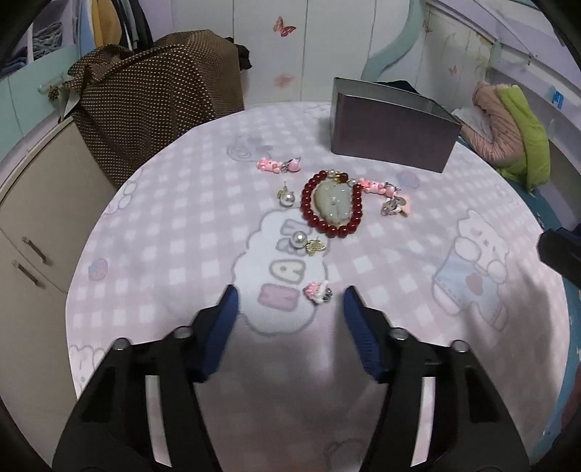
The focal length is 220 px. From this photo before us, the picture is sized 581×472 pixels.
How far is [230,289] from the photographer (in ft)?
0.364

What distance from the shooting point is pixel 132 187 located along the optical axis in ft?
0.637

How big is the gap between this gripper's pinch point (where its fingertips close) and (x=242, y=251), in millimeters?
44

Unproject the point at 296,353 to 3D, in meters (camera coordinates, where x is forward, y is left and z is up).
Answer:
(0.107, -0.003, -0.063)

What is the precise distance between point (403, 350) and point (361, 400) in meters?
0.053

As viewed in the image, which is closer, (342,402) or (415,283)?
(342,402)

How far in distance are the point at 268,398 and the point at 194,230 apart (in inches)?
4.97

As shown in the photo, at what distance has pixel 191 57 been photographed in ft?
1.292

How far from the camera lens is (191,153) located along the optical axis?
23.0 cm

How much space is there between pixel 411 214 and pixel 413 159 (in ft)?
0.277

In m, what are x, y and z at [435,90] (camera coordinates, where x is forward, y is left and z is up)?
(1.115, -1.047, 1.038)

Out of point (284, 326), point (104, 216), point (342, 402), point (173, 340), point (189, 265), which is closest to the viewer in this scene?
point (173, 340)

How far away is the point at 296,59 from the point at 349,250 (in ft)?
4.348

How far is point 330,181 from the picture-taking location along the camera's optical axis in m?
0.192

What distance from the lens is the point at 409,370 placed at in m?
0.054

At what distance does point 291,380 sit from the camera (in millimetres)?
97

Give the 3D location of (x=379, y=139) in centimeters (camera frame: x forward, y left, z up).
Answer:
(20.4, -9.2, 9.7)

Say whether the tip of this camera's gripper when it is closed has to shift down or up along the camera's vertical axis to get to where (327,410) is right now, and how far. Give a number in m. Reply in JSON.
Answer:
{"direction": "down", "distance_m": 0.055}

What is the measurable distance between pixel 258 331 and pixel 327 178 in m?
0.143

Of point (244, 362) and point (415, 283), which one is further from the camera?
point (415, 283)

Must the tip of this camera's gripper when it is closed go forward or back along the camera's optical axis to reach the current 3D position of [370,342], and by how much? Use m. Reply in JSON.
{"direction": "back", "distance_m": 0.056}

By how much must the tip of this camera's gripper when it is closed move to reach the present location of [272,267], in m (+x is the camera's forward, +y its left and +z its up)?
(0.010, 0.012, 0.013)

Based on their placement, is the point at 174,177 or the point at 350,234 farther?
the point at 174,177

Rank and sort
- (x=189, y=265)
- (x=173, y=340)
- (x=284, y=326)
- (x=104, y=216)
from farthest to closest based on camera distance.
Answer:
(x=104, y=216) → (x=189, y=265) → (x=284, y=326) → (x=173, y=340)

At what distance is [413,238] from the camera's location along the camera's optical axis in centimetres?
15.6

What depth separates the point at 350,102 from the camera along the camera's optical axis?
0.584ft

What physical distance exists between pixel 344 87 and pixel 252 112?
0.471 ft
